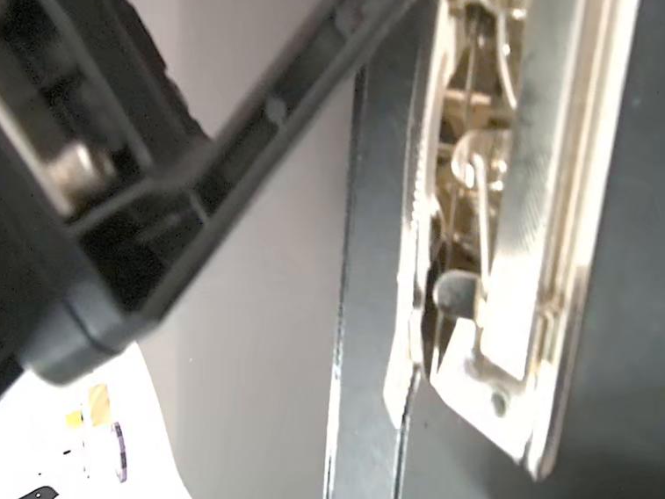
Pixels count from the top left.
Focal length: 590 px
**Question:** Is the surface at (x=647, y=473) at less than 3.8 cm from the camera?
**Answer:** no

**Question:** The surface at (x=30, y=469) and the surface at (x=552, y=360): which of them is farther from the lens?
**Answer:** Probably the surface at (x=30, y=469).

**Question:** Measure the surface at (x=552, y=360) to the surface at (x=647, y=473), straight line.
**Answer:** Looks like 1.8 cm.

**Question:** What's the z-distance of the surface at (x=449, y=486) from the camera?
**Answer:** It's 11.0 cm away.

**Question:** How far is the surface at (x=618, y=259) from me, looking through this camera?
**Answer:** That's 7.3 cm.

